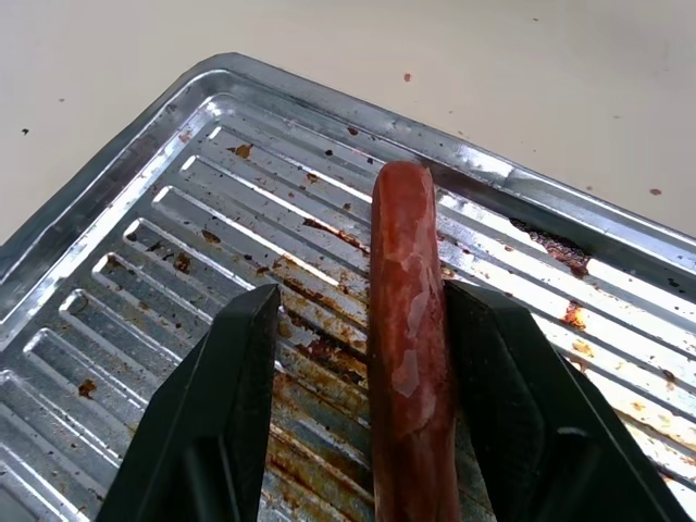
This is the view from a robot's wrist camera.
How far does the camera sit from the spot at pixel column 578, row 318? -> 10.7 centimetres.
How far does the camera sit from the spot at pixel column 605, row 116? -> 13.5 centimetres.
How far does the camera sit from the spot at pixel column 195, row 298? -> 11.6 centimetres.
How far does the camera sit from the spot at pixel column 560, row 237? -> 11.5 centimetres.
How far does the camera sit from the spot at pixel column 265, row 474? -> 9.5 centimetres.
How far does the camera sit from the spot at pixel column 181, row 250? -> 12.2 centimetres.
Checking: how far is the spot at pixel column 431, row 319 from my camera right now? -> 8.6 centimetres.
